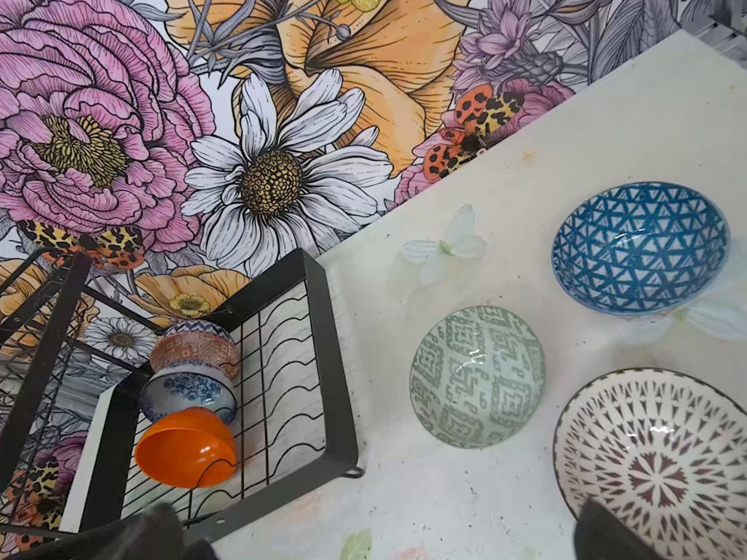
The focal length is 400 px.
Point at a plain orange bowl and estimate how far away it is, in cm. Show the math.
Pixel: (185, 451)
Edges: (139, 467), (232, 437)
Size in the image = sqrt((232 - 139)^2 + (467 - 437)^2) = 98 px
True size: about 11.8 cm
Depth = focal length * true size / size in the image = 400 * 11.8 / 98 = 48.2 cm
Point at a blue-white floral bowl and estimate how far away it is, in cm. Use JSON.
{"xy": [642, 240], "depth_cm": 35.5}
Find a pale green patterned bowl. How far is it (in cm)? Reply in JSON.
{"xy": [479, 357], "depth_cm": 40.2}
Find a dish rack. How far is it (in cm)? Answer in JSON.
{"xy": [293, 427], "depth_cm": 47.3}
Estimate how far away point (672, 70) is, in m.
0.45
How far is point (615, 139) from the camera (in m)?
0.44
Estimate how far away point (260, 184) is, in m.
0.56
